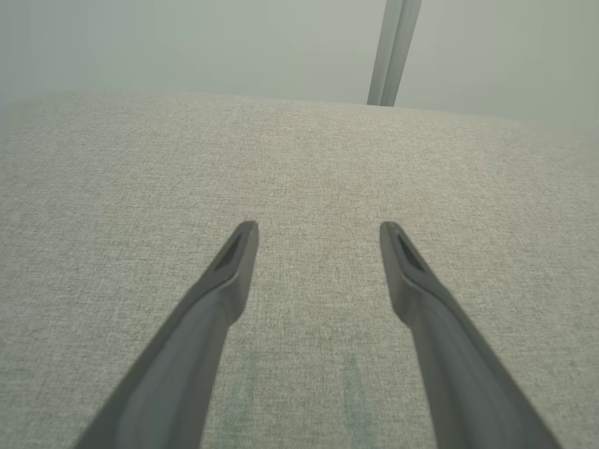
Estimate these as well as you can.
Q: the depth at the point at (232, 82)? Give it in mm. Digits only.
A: 659
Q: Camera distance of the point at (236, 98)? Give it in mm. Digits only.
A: 366
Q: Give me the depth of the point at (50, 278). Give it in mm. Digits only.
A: 170
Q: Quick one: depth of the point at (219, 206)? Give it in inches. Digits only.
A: 8.5
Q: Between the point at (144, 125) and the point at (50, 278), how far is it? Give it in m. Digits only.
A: 0.180
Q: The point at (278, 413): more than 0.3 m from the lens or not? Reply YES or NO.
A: NO
